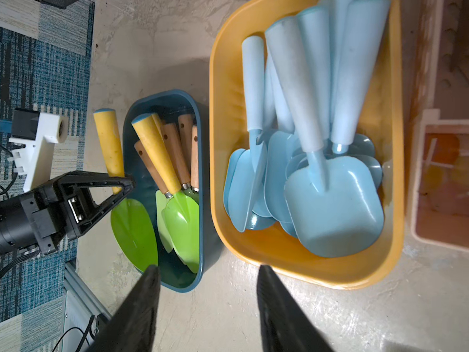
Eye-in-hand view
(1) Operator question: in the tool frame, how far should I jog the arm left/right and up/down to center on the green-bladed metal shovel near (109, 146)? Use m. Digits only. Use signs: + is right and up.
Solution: -0.124, -0.024
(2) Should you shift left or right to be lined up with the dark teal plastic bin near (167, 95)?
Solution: left
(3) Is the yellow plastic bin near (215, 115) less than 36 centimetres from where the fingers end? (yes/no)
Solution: Yes
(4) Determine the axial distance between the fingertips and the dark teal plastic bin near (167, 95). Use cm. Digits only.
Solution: 23.7
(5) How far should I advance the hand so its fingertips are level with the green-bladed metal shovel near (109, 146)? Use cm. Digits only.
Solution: 18.8
